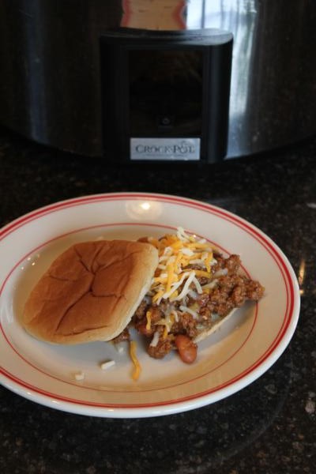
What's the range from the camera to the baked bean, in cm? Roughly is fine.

71 cm.

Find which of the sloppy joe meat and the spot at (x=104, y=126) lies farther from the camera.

The spot at (x=104, y=126).

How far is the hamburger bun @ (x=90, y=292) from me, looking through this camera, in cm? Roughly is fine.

73 cm.

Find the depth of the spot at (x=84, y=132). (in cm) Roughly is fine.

90 cm.

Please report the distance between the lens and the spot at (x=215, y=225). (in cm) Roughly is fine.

82 cm.

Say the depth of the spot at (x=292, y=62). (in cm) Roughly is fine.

87 cm.

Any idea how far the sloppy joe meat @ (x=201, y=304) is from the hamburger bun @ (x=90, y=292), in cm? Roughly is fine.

8 cm.

